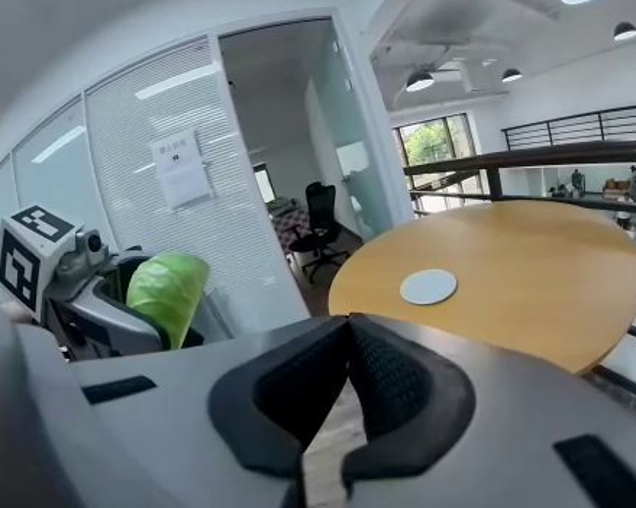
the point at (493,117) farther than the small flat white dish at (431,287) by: 3.86 m
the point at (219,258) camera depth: 1.45 m
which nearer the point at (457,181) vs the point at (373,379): the point at (373,379)
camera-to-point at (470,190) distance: 5.35 m
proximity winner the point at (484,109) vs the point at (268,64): the point at (268,64)
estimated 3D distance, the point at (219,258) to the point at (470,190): 6.75 m
